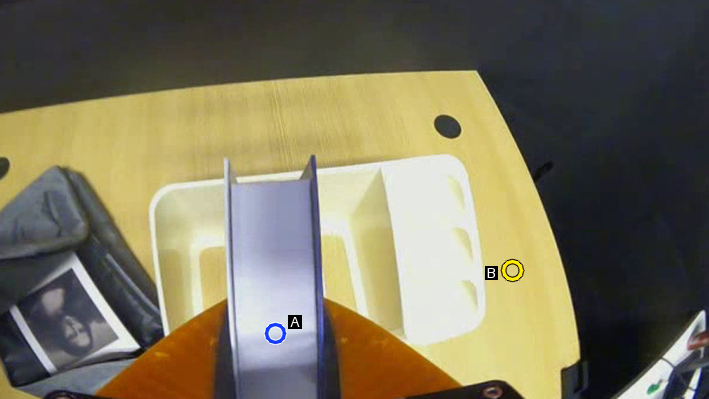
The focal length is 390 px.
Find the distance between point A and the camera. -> roughly 127 millimetres
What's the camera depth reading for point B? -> roughly 593 millimetres
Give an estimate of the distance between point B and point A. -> roughly 560 millimetres
